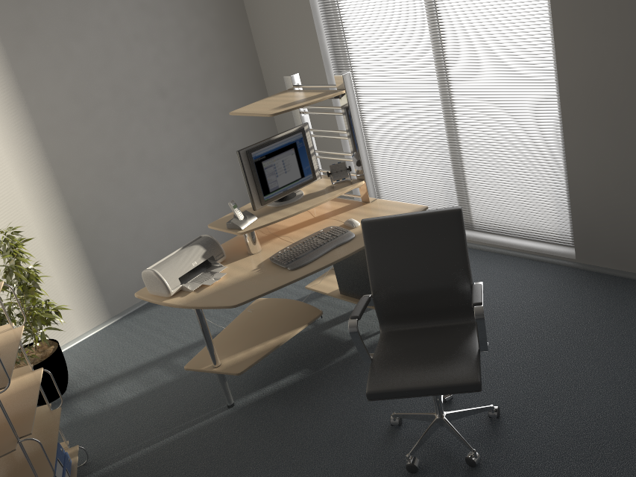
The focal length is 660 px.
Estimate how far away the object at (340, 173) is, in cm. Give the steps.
Endpoints: (332, 163), (332, 186)
Physical span ≈ 13.9 cm
Span in the image = 186 - 163 = 23 px
Distance from the camera = focal length · physical span / span in the image = 660 · 13.9 / 23 = 398.9 cm
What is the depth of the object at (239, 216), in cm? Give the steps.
Endpoints: (228, 221), (254, 221)
Physical span ≈ 15.1 cm
Span in the image = 254 - 228 = 26 px
Distance from the camera = focal length · physical span / span in the image = 660 · 15.1 / 26 = 383.3 cm
